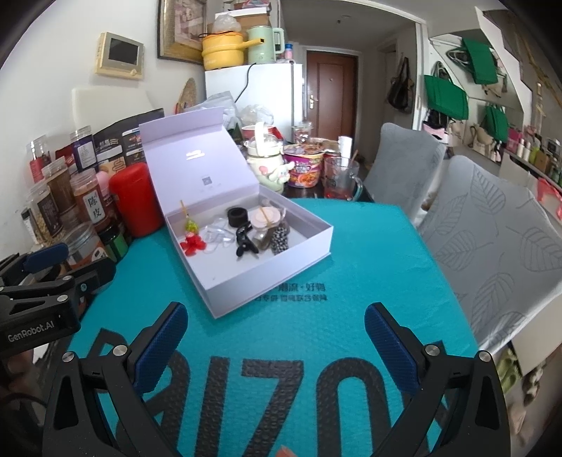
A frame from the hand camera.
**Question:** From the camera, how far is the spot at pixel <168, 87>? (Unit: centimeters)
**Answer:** 67.9 cm

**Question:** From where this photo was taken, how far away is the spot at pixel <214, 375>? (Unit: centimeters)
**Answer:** 20.5 cm

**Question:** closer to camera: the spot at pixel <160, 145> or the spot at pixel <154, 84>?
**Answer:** The spot at pixel <160, 145>

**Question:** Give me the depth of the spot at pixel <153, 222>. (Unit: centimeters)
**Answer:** 42.6 cm

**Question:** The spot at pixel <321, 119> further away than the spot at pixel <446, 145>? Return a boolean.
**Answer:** True

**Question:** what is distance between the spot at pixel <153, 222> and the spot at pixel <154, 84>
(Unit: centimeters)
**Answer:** 63.1 cm

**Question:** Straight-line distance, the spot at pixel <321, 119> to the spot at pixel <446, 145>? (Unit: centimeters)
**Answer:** 259.6 cm

